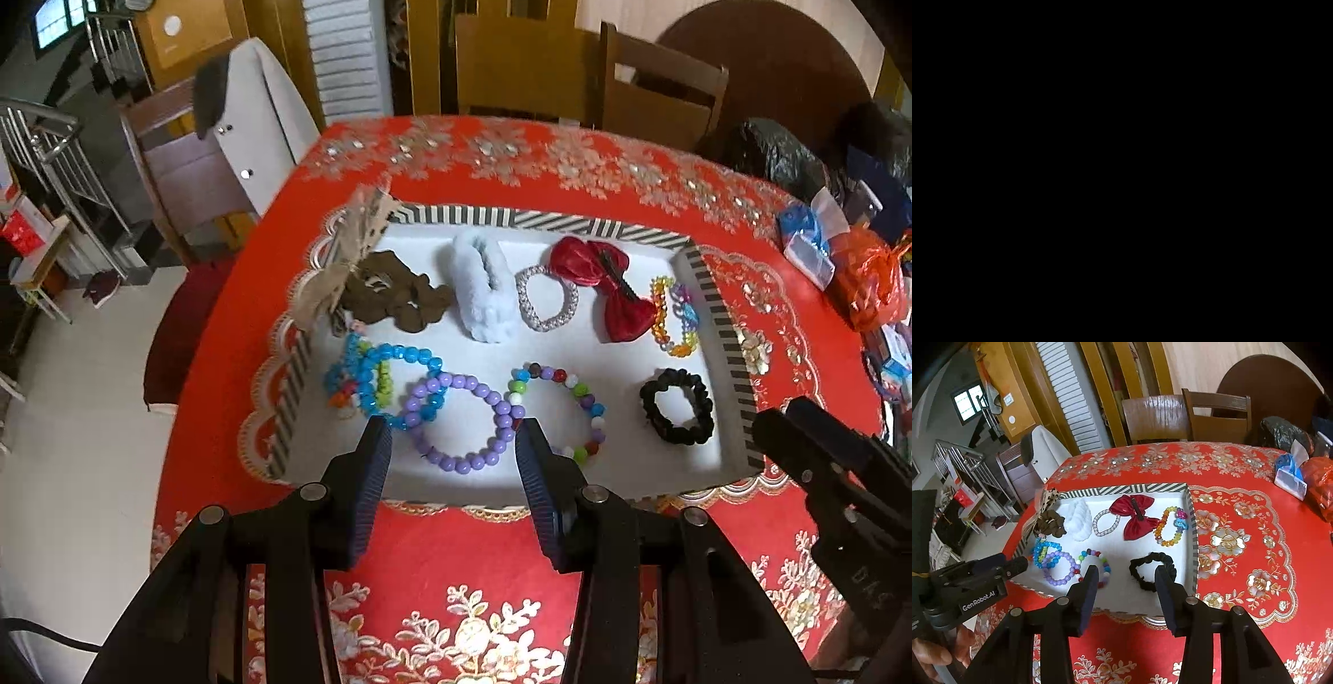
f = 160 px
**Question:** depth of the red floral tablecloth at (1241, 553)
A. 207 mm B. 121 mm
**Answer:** A

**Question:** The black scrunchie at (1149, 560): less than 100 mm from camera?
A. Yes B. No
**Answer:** B

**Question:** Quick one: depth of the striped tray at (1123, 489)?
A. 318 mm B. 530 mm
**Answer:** A

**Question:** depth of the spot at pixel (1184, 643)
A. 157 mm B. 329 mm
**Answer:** A

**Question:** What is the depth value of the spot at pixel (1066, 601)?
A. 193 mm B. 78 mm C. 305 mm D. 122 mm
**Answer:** B

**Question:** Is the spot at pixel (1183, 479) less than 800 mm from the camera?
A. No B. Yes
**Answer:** B

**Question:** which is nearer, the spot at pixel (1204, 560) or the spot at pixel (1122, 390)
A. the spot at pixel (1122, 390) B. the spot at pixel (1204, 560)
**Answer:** B

